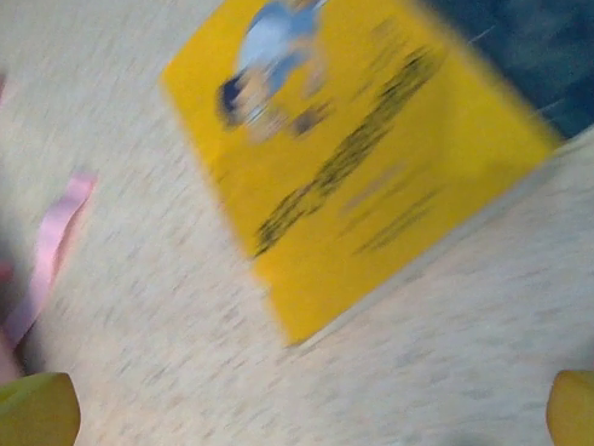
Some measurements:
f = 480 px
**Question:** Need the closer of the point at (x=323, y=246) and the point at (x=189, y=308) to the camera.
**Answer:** The point at (x=323, y=246).

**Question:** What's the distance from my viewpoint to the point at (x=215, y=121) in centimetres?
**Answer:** 28.5 cm.

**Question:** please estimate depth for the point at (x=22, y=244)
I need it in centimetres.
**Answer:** 38.0 cm.

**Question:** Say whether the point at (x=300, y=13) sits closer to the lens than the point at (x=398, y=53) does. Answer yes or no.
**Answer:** No.

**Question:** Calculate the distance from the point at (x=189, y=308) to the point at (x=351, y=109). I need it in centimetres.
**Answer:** 14.4 cm.

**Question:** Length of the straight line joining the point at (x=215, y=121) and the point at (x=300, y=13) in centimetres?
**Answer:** 7.9 cm.

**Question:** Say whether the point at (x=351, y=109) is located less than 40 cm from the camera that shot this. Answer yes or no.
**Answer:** Yes.

